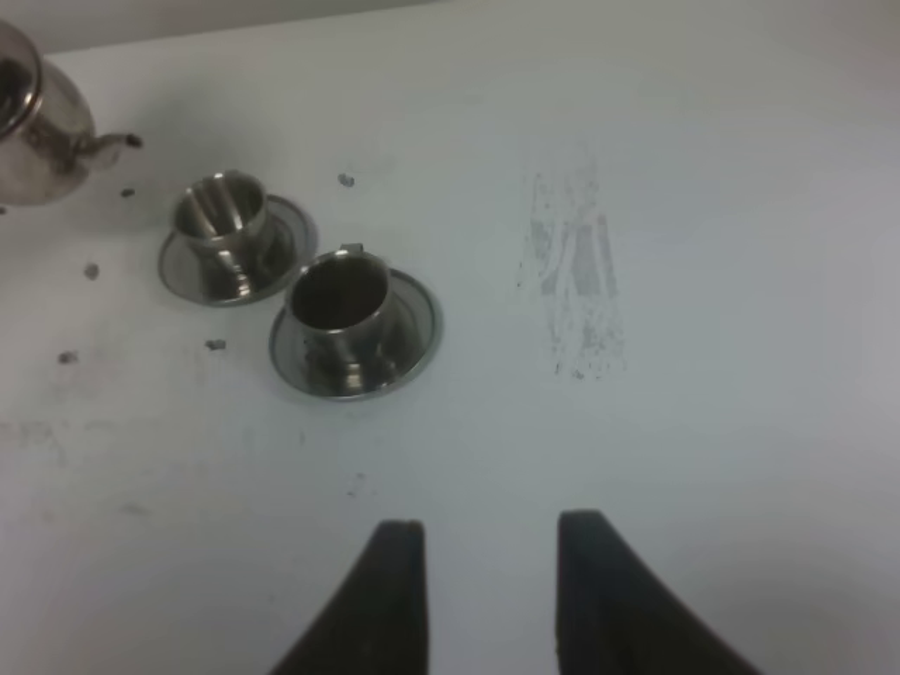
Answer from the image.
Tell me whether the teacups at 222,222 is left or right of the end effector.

left

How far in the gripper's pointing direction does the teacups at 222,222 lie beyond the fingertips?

roughly 16.2 in

